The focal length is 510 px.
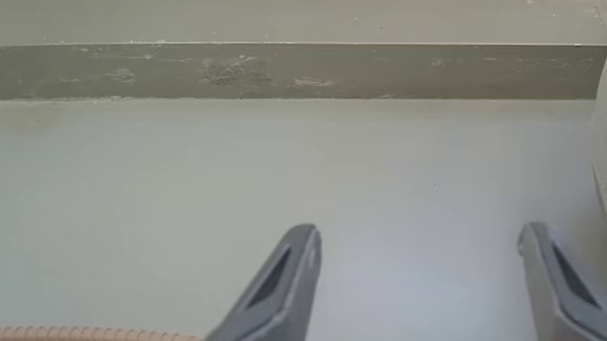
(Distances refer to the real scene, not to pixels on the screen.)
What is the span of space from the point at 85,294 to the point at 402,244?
282mm

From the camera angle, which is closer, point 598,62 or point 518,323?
point 518,323

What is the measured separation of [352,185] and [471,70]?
7.55 inches

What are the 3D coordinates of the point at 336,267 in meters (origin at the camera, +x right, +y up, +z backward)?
(0.030, -0.087, -0.450)

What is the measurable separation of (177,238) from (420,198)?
0.765 ft

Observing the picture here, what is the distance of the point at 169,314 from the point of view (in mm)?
450

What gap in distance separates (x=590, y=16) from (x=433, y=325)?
1.325ft

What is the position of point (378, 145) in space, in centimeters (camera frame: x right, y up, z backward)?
(8.1, 2.6, -54.8)

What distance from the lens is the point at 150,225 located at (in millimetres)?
525

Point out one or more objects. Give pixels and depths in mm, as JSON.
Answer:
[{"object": "raised step", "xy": [204, 69], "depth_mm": 622}]

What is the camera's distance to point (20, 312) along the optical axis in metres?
0.482

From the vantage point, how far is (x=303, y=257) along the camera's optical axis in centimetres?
9.2

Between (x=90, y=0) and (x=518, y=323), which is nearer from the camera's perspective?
(x=518, y=323)

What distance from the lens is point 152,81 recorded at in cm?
64.7

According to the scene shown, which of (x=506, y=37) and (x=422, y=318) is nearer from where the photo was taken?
(x=422, y=318)

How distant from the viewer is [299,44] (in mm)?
575

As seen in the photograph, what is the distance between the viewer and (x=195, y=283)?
468 mm

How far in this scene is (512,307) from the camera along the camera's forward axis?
39.0 cm
